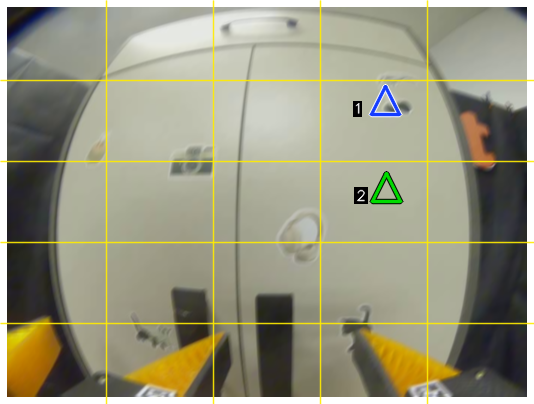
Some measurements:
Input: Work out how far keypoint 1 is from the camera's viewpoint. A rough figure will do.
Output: ~24 centimeters
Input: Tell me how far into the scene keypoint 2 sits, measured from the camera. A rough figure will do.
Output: ~21 centimeters
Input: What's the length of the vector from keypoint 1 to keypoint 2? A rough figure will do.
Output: ~13 centimeters
